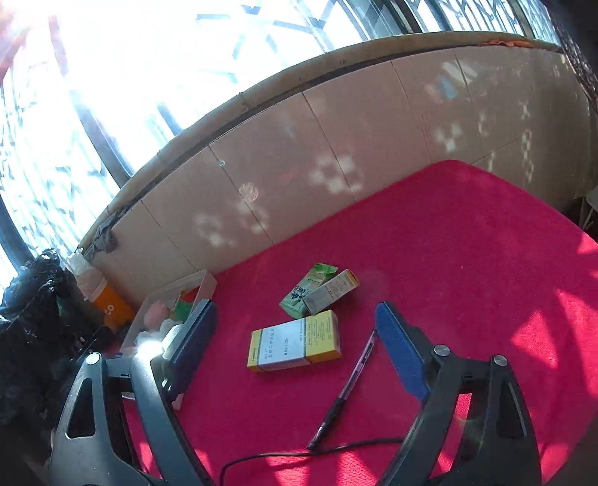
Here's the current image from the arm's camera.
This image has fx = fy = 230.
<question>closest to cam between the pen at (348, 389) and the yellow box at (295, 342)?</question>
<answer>The pen.</answer>
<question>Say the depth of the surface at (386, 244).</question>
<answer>~13.1 inches.</answer>
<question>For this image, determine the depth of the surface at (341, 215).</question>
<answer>~18.1 inches.</answer>
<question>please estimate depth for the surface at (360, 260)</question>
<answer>~13.2 inches.</answer>
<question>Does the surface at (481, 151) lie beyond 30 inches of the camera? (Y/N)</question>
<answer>N.</answer>
